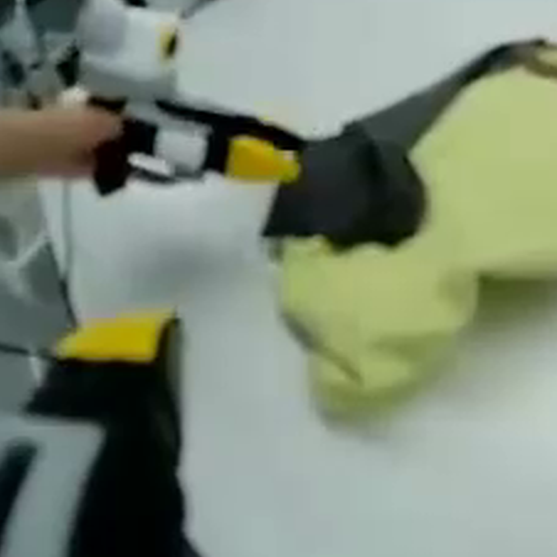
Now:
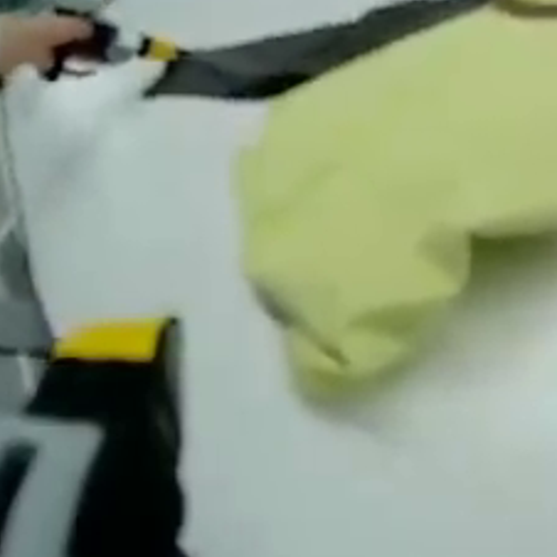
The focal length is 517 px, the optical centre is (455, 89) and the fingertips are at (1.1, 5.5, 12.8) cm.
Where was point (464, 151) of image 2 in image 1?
[484, 202]
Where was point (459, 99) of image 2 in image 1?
[485, 154]
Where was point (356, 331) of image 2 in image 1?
[371, 353]
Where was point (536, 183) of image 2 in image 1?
[545, 233]
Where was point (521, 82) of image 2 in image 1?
[543, 140]
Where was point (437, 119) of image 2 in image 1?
[462, 171]
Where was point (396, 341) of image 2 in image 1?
[407, 364]
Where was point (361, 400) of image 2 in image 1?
[374, 418]
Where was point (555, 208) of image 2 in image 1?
out of view
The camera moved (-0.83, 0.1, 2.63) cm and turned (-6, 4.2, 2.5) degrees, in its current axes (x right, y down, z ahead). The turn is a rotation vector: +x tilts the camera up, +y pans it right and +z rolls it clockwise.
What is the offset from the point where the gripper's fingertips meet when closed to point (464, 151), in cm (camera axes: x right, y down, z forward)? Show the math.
Same point in image 1: (484, 202)
Lens distortion: small
With the camera's turn undone = (484, 202) rotated by (6, -4.2, -2.5) degrees = (450, 146)
Shift in x = 450 − 464 = -14 px
Pixels from centre = 450 − 455 = -5 px
Depth = (focal length × move right − pixels from centre × move ahead) / shift = (517 × (-0.83) − (-5) × 2.63) / (-14) = (-429.11 − (-13.15)) / (-14) = -415.96 / (-14) = 29.7 cm
Right of the camera = (x − centre x) × depth / focal length = (464 − 455) × 29.7 / 517 = 0.5 cm
Down from the camera = (y − centre y) × depth / focal length = (151 − 89) × 29.7 / 517 = 3.6 cm
From the fingertips = (right, down, depth) − fingertips = (0.5, 3.6, 29.7) − (1.1, 5.5, 12.8) = (-0.6, -1.9, 16.9) cm
Between the fingers? no
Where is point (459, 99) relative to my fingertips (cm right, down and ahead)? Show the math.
Same point in image 1: (485, 154)
Lens distortion: too large to triangulate
Depth by eye ≈ 33.8 cm
Right of the camera = (x − centre x) × depth / focal length = (459 − 455) × 33.8 / 517 = 0.3 cm
Down from the camera = (y − centre y) × depth / focal length = (99 − 89) × 33.8 / 517 = 0.7 cm
From the fingertips = (right, down, depth) − fingertips = (0.3, 0.7, 33.8) − (1.1, 5.5, 12.8) = (-0.8, -4.8, 21.0) cm
Between the fingers? no
